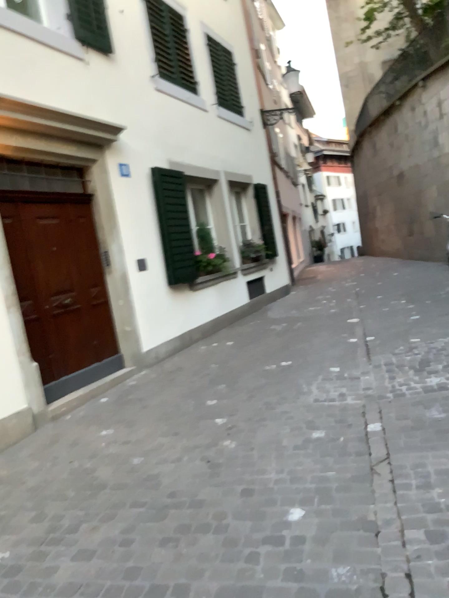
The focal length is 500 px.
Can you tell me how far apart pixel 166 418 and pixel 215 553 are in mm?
1818

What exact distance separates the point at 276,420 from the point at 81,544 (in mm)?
1660

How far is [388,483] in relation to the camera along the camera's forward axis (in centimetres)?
258

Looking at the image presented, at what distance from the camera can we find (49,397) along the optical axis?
4.61 metres

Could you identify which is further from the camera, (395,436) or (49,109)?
(49,109)

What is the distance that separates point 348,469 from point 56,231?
3491 mm

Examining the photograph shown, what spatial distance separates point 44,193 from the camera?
15.7 ft

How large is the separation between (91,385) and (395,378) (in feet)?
9.42

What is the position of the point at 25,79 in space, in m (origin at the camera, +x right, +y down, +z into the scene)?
(-1.75, -1.89, 4.43)

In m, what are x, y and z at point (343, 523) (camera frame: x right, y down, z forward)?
(0.55, 1.06, 2.29)

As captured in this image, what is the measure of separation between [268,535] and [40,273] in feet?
10.8

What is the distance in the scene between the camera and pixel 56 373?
475 centimetres

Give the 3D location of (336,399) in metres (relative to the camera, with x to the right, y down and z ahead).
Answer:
(0.89, 0.84, 3.92)

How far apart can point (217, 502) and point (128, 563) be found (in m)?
0.56

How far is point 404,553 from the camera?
6.71 feet

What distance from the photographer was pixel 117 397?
4.62 m

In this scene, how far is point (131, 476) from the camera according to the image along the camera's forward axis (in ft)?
9.98

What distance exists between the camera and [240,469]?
9.69 ft

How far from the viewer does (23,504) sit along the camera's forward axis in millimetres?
2887
